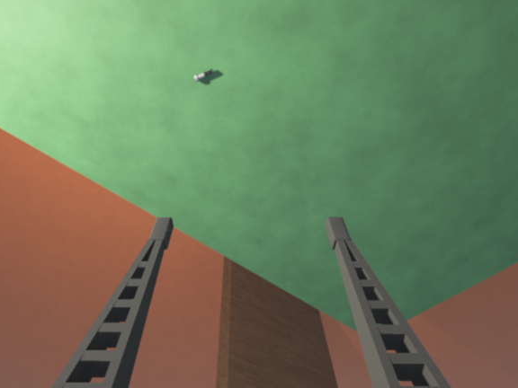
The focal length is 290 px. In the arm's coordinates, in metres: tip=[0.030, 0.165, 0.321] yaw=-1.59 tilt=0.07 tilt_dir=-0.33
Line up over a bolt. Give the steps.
Bolt: at (203, 74)
Going straight down, the gripper lands at: (243, 79)
Offset right in the image ≈ -0.054 m
Offset up in the image ≈ 0.009 m
Image right, in the arm's axes = (cos(yaw), sin(yaw)) = (cos(-1.59), sin(-1.59)) = (-0.019, -1.000)
Image up, in the arm's axes = (-sin(yaw), cos(yaw)) = (1.000, -0.019)
Move = offset right · image right + offset up · image up = -0.054 · (-0.019, -1.000) + 0.009 · (1.000, -0.019) = (0.010, 0.054) m
New position = tip + move = (0.030, 0.165) + (0.010, 0.054) = (0.040, 0.219) m
Length of the move = √(0.010² + 0.054²) = 0.055 m
Lined up before the move (within 0.02 m)? 0.055 ≥ 0.02, so no
